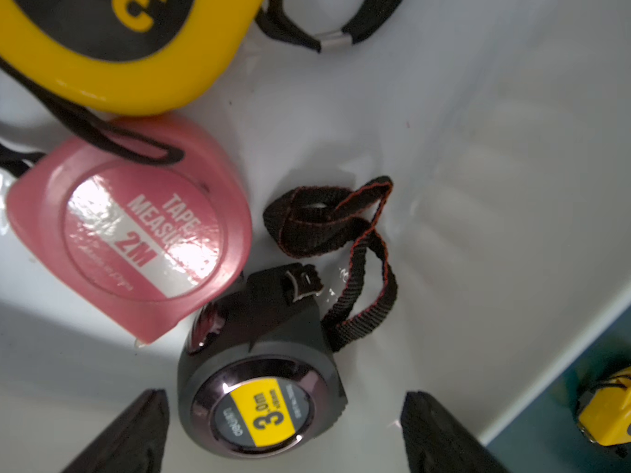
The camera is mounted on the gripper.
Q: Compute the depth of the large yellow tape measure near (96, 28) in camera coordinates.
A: 5.6 cm, roughly.
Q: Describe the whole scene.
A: A white tray holds several tape measures with dark wrist straps, grouped towards the left side. Two dark gripper fingers reach in from the bottom edge. A teal surface and part of a yellow object show beyond the tray at the lower right.
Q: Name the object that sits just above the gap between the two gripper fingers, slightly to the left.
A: A black tape measure
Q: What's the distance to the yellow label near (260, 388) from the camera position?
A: I'd say 9.5 cm.
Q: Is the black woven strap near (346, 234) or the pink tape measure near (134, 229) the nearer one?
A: It looks like the pink tape measure is nearer.
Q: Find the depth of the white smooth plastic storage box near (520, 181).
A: Its depth is about 9.8 cm.
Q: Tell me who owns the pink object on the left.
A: Can't tell from a photo
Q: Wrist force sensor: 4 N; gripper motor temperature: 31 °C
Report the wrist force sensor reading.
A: The wrist force sensor reads 4 N.
